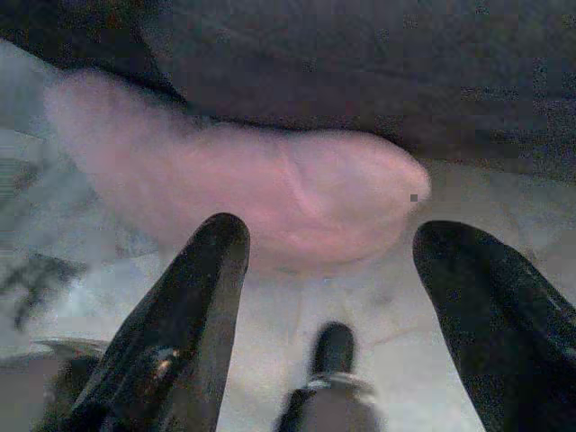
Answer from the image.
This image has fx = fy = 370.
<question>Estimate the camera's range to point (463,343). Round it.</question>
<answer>It's 8 cm away.</answer>
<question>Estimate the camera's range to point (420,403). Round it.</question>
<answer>It's 59 cm away.</answer>
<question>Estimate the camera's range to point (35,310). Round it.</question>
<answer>It's 73 cm away.</answer>
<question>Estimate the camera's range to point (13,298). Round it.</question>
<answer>It's 75 cm away.</answer>
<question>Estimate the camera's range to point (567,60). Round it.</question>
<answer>It's 21 cm away.</answer>
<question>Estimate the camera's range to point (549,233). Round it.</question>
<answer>It's 59 cm away.</answer>
